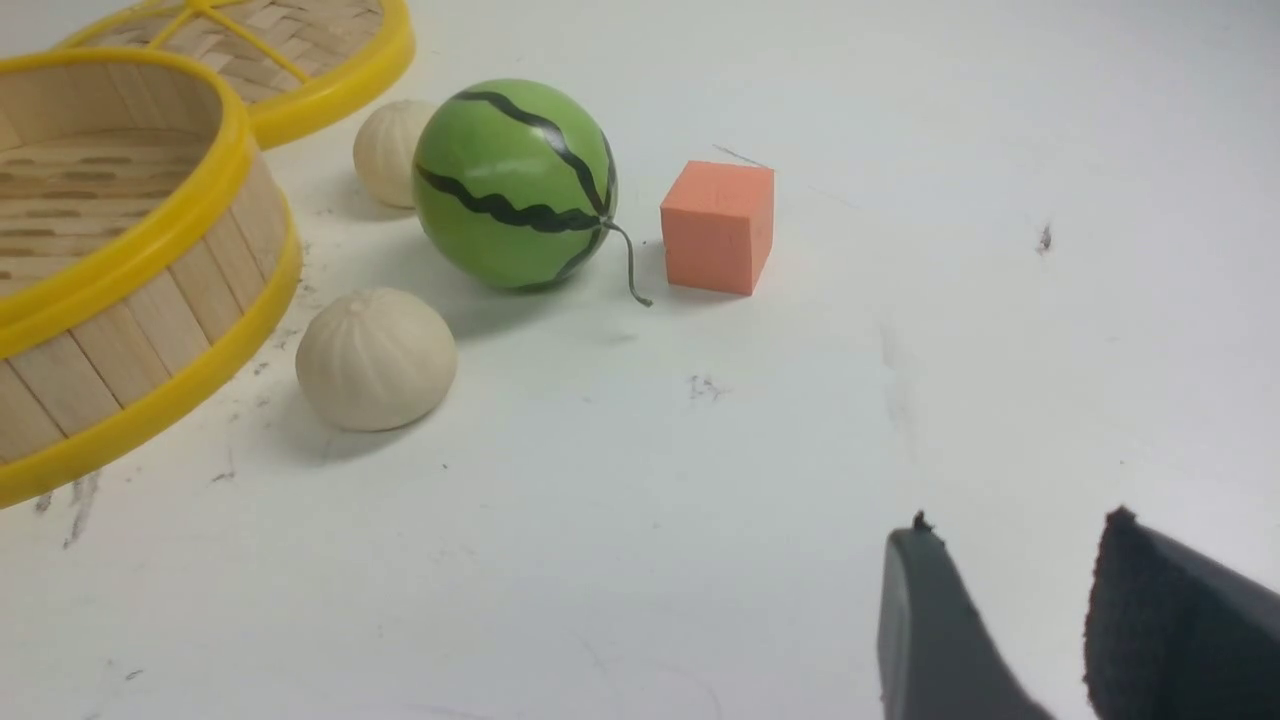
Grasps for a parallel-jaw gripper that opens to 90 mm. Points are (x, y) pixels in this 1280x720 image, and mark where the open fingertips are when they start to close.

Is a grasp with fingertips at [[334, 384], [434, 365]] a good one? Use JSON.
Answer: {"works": false, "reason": "too_narrow"}

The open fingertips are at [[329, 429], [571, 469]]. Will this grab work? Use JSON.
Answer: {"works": false, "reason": "finger_hits_object"}

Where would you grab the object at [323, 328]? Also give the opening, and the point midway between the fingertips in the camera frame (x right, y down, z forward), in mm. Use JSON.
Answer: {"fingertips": [[272, 375], [498, 393]], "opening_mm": 86, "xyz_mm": [-96, 3, 315]}

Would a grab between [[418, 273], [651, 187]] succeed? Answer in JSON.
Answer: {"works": false, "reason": "slips"}

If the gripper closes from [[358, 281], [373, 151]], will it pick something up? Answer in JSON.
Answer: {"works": false, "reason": "misses"}

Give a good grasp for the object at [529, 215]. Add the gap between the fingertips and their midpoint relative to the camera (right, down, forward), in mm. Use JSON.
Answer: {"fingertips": [[397, 184], [631, 175]], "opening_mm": 88, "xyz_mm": [-54, -72, 333]}

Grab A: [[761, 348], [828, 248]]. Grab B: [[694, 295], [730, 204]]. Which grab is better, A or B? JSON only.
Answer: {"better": "B", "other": "misses"}

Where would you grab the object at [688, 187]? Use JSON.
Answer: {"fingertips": [[654, 238], [796, 258]]}

